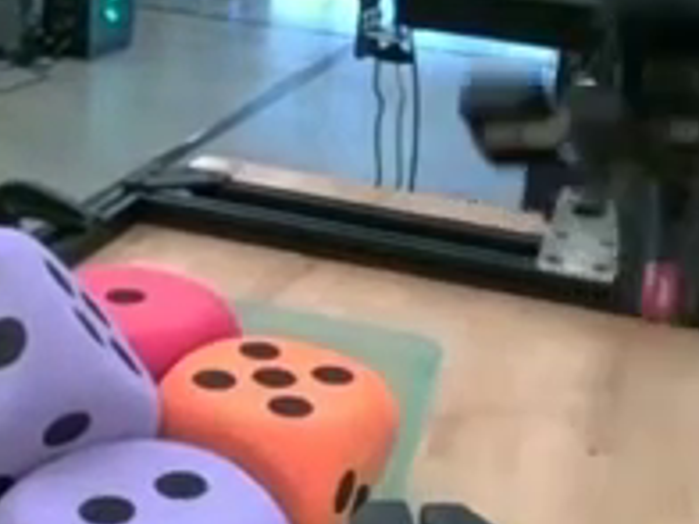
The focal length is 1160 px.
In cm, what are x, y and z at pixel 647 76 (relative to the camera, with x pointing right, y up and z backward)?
(11.3, 7.0, -44.9)

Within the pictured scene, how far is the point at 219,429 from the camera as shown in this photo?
1.344 ft

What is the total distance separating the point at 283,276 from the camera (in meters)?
0.75

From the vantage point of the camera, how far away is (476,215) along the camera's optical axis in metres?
0.87

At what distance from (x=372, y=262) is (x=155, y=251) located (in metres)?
0.15

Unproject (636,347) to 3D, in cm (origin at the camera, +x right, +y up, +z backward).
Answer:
(17.4, -5.3, -70.8)

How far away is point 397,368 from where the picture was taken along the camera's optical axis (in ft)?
1.72

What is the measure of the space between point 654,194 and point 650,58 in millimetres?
56

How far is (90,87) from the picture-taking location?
4.37m

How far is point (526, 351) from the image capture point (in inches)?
27.03

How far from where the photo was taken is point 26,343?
360 mm

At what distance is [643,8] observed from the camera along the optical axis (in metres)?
0.44

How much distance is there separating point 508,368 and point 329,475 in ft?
0.88

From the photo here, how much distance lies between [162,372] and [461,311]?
1.003ft

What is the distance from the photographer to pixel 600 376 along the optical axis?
665 mm

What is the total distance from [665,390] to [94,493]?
398 millimetres

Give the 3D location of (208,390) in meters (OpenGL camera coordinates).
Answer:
(-0.052, -0.048, -0.425)
